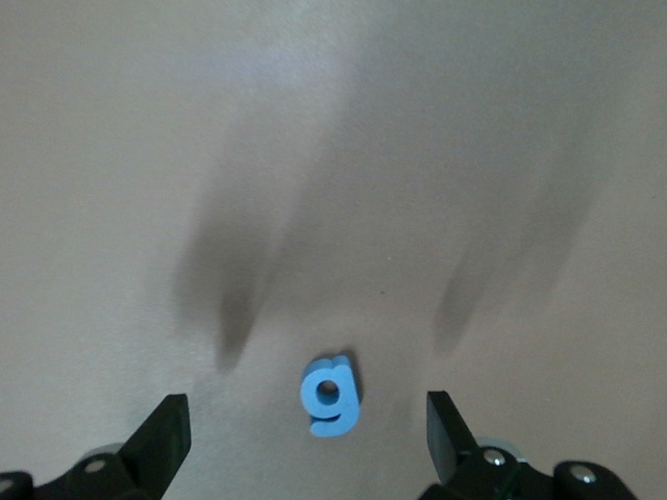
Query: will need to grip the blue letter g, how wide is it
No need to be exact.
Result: ~1 inch
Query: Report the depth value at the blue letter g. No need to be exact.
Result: ~7 inches
